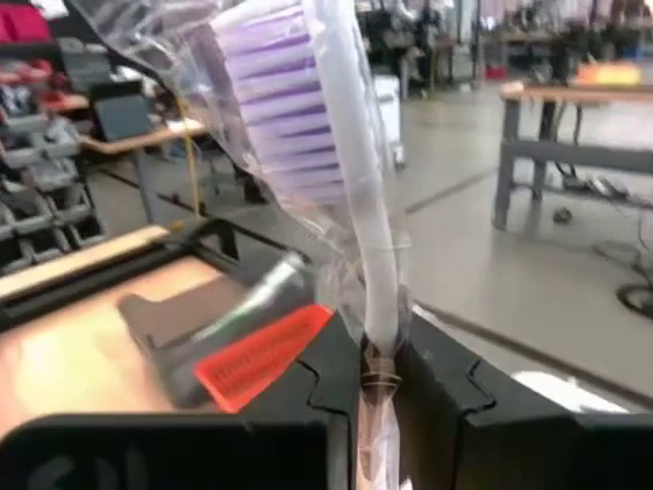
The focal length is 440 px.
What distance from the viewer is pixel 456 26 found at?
488.0 centimetres

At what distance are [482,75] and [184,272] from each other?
5308mm

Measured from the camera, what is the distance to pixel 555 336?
5.908ft

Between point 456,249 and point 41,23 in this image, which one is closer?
point 41,23

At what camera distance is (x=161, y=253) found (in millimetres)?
728

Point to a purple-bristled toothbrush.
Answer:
(299, 136)

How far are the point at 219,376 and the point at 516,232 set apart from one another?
261.7 centimetres

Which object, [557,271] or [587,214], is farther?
[587,214]

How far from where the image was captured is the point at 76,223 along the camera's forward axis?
210.3 cm

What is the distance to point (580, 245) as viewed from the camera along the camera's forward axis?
8.148 ft

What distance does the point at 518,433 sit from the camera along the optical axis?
0.145 feet

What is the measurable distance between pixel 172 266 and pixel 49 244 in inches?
65.70

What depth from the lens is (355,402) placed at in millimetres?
64

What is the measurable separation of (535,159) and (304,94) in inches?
117.34

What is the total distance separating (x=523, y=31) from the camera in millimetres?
4354

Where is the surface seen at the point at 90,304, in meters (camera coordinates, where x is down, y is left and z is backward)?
(0.086, 0.342, -0.635)

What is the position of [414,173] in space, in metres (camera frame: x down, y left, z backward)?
(-0.626, -0.768, -3.857)

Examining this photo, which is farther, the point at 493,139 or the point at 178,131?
the point at 493,139
